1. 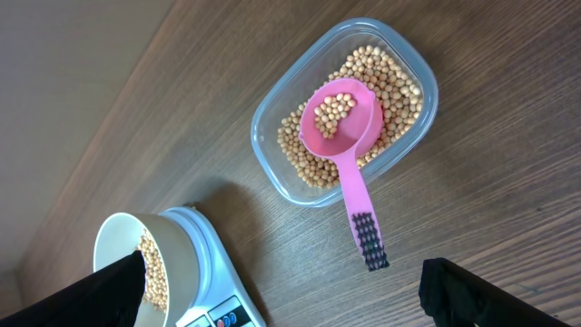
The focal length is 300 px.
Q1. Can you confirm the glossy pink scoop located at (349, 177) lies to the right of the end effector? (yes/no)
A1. Yes.

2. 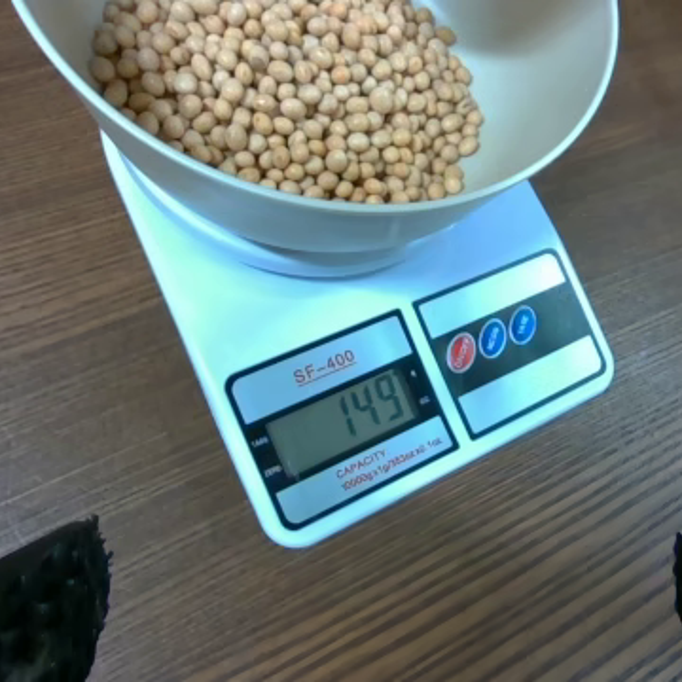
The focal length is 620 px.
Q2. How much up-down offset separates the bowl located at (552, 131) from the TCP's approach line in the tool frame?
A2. Up by 0.049 meters.

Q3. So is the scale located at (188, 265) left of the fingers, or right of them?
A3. Left.

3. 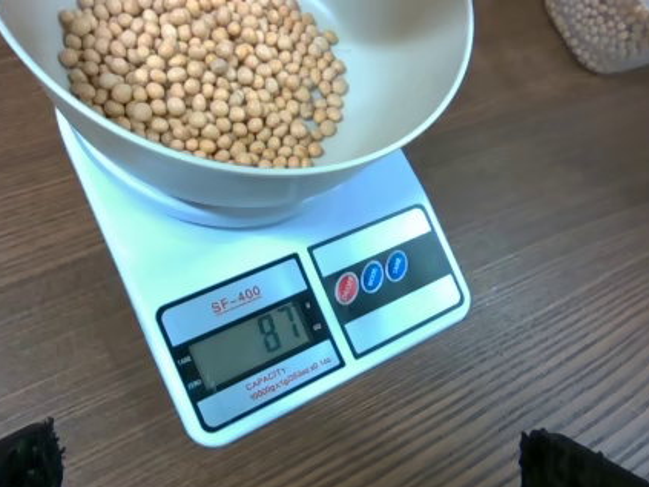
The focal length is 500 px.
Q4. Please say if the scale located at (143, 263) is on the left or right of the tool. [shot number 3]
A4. Left.

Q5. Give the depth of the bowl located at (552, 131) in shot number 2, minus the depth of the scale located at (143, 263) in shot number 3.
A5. -0.029 meters.

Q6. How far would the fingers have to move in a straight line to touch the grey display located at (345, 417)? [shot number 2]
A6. 0.122 meters.

